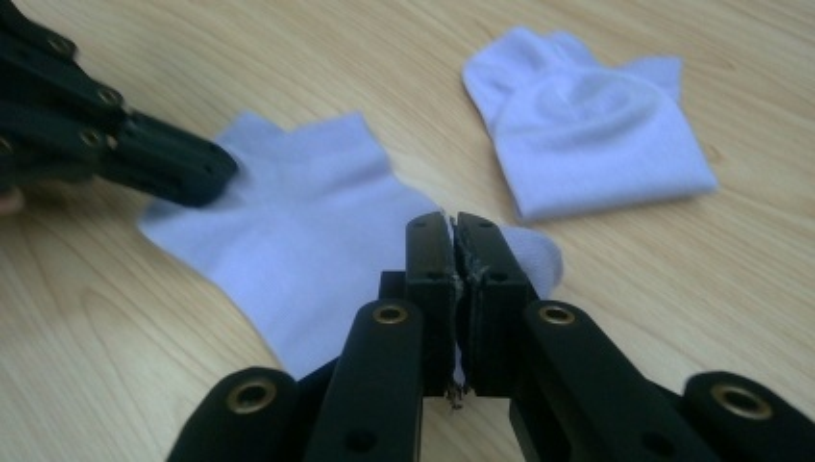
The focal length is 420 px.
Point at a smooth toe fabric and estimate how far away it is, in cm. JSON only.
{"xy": [589, 129], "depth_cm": 17.2}
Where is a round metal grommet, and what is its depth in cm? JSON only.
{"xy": [735, 397], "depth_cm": 5.4}
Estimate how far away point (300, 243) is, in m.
0.164
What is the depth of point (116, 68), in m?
0.213
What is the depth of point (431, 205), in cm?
17.5
